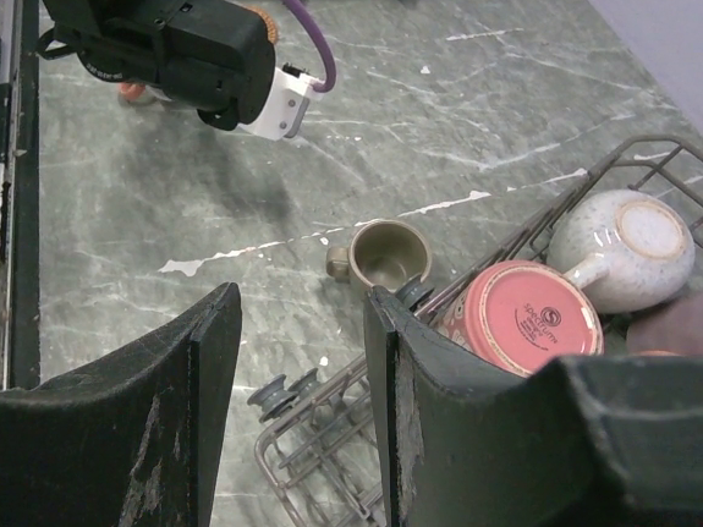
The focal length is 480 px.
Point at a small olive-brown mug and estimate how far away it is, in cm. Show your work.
Position in the image: (389, 251)
Opposite edges: (332, 277), (425, 240)
Apparent span = sqrt((425 - 332)**2 + (277 - 240)**2) = 100 px
Physical span ~ 8.5 cm
Distance from the camera = focal length * physical span / apparent span = 480 * 8.5 / 100 = 40.8 cm
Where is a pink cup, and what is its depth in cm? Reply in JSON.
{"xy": [520, 317], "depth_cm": 28.7}
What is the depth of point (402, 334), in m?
0.10
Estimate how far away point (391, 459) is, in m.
0.10
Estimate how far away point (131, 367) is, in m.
0.08
